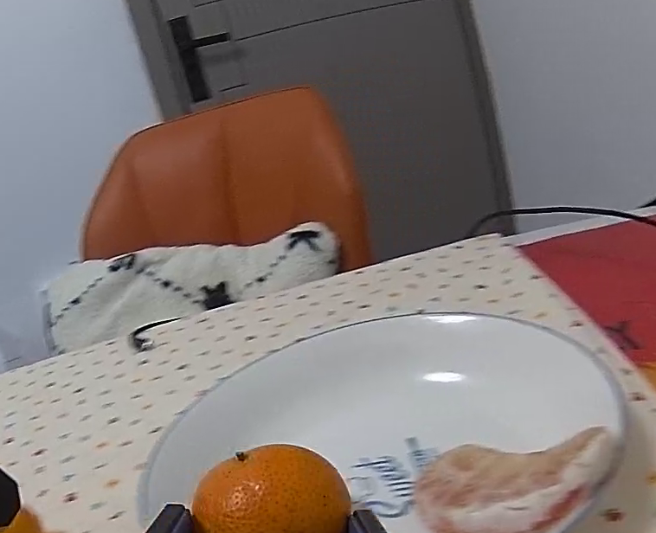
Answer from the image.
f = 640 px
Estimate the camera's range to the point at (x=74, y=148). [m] 1.70
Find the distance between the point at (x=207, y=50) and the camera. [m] 1.66
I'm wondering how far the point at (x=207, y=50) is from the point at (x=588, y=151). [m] 1.00
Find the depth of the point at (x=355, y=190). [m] 0.88
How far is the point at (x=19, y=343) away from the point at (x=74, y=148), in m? 0.58
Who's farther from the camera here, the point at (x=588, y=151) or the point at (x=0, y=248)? point at (x=0, y=248)
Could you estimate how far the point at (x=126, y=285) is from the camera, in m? 0.92
